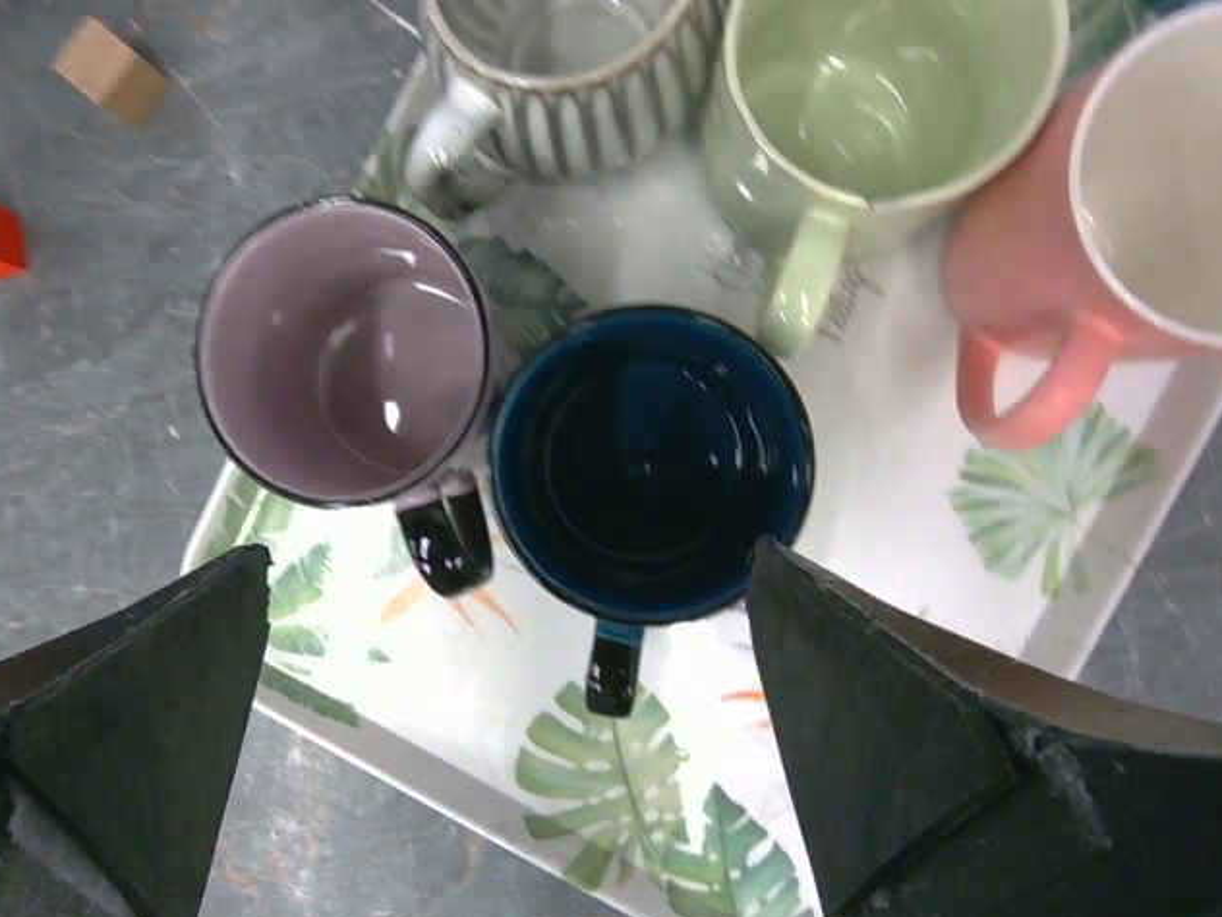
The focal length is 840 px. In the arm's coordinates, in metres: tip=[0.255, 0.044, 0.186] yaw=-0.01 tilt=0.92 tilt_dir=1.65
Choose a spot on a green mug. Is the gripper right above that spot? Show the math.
Green mug: pixel (880, 97)
Going straight down, the gripper lands at: (549, 532)
Error right in the picture ≈ 0.116 m
Error up in the picture ≈ 0.154 m
Picture right, in the arm's axes = (cos(yaw), sin(yaw)) = (cos(-0.01), sin(-0.01)) = (1.000, -0.010)
Picture up, in the arm's axes = (-sin(yaw), cos(yaw)) = (0.010, 1.000)
Move = error right × picture right + error up × picture up = 0.116 × (1.000, -0.010) + 0.154 × (0.010, 1.000) = (0.118, 0.153) m
Target = tip + move = (0.255, 0.044) + (0.118, 0.153) = (0.373, 0.197) m
Distance to move = √(0.118² + 0.153²) = 0.193 m
Lined up (within 0.02 m)? 0.193 ≥ 0.02, so no
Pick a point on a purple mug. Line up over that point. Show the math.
Purple mug: pixel (352, 356)
Going straight down, the gripper lands at: (549, 532)
Error right in the picture ≈ -0.079 m
Error up in the picture ≈ 0.063 m
Picture right, in the arm's axes = (cos(yaw), sin(yaw)) = (cos(-0.01), sin(-0.01)) = (1.000, -0.010)
Picture up, in the arm's axes = (-sin(yaw), cos(yaw)) = (0.010, 1.000)
Move = error right × picture right + error up × picture up = -0.079 × (1.000, -0.010) + 0.063 × (0.010, 1.000) = (-0.078, 0.064) m
Target = tip + move = (0.255, 0.044) + (-0.078, 0.064) = (0.177, 0.108) m
Distance to move = √((-0.078)² + 0.064²) = 0.101 m
Already lined up (within 0.02 m)? 0.101 ≥ 0.02, so no
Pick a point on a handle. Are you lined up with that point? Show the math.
Handle: pixel (1035, 420)
Going straight down, the gripper lands at: (549, 532)
Error right in the picture ≈ 0.128 m
Error up in the picture ≈ 0.030 m
Picture right, in the arm's axes = (cos(yaw), sin(yaw)) = (cos(-0.01), sin(-0.01)) = (1.000, -0.010)
Picture up, in the arm's axes = (-sin(yaw), cos(yaw)) = (0.010, 1.000)
Move = error right × picture right + error up × picture up = 0.128 × (1.000, -0.010) + 0.030 × (0.010, 1.000) = (0.128, 0.029) m
Target = tip + move = (0.255, 0.044) + (0.128, 0.029) = (0.383, 0.073) m
Distance to move = √(0.128² + 0.029²) = 0.131 m
Lined up (within 0.02 m)? 0.131 ≥ 0.02, so no
